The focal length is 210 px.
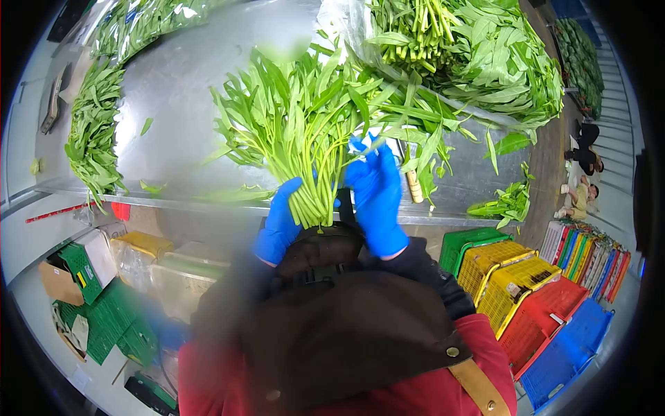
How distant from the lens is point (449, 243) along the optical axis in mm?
1284

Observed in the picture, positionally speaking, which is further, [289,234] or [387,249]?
[289,234]

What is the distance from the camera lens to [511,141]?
0.468 meters

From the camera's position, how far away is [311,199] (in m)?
0.364

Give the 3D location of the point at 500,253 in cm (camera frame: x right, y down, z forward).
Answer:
(108.4, 31.0, 96.3)

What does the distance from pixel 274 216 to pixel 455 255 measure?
135.3 centimetres

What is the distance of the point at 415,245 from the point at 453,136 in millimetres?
339

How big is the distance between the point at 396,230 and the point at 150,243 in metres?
1.605

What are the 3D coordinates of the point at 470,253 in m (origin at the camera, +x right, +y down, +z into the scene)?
(0.885, 0.304, 1.059)

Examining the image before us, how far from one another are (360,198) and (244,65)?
15.88 inches

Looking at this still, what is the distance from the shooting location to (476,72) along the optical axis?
0.885ft

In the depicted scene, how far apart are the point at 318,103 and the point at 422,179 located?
302 millimetres

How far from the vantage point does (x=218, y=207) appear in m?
0.478

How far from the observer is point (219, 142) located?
17.26 inches

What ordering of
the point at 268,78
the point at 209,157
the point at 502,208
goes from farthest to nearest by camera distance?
the point at 502,208
the point at 209,157
the point at 268,78

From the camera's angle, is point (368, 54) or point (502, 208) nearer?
point (368, 54)

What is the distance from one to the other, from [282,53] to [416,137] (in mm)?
372

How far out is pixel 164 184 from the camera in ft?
1.494

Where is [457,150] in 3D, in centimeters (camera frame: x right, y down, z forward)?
(35.2, -13.9, 47.6)

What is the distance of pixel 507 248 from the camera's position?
3.327 ft

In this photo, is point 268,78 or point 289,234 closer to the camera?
point 289,234

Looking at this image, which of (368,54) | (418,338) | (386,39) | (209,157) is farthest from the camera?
(209,157)

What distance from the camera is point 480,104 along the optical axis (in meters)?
0.365
